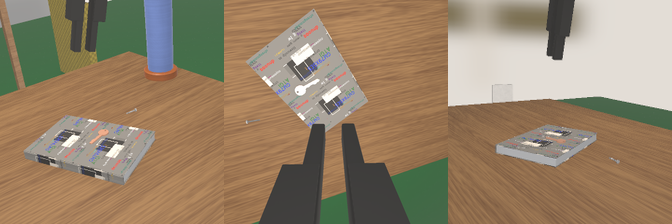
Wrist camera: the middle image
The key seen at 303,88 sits 17.5 cm from the gripper's fingertips.
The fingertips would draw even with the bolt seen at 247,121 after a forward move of 15.4 cm.
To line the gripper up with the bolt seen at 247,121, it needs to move 17.5 cm to the left.
